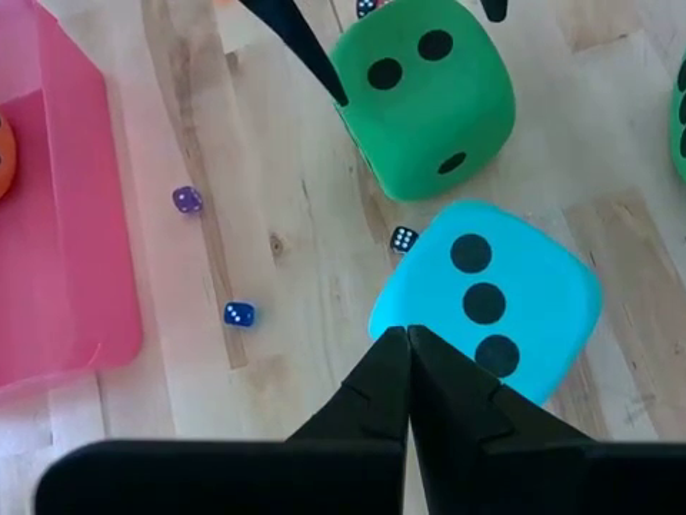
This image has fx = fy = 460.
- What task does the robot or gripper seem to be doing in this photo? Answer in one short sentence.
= It seems to be picking up dice, perhaps to sort them into a bin.
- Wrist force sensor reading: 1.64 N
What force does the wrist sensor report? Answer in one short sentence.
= The wrist sensor reports a force of 1.64 N.
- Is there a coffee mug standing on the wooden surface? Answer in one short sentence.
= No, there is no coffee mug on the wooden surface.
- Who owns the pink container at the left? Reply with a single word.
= Unknown
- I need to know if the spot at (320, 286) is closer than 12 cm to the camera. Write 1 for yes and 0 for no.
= 0
